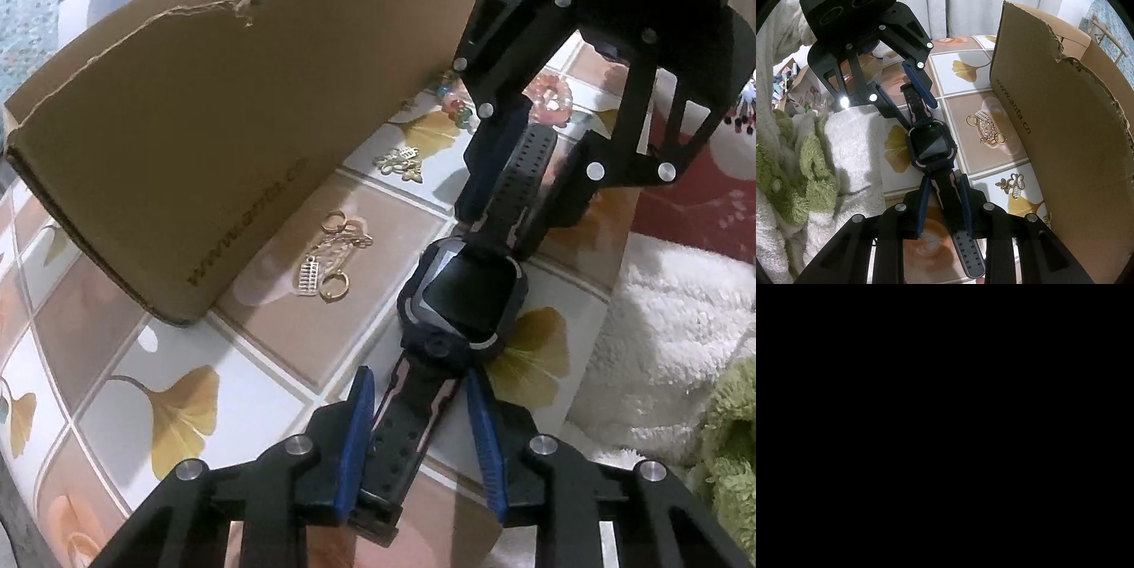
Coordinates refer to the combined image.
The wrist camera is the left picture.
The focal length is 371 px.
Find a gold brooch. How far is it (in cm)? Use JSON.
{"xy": [400, 162], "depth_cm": 19.2}
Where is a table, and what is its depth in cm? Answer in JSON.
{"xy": [276, 337], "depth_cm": 14.0}
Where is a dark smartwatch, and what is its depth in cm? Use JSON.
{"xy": [460, 298], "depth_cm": 13.3}
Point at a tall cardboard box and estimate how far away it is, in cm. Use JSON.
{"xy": [227, 114], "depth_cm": 10.6}
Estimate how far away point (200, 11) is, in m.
0.07
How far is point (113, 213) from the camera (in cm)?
8.2
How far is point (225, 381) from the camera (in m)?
0.13
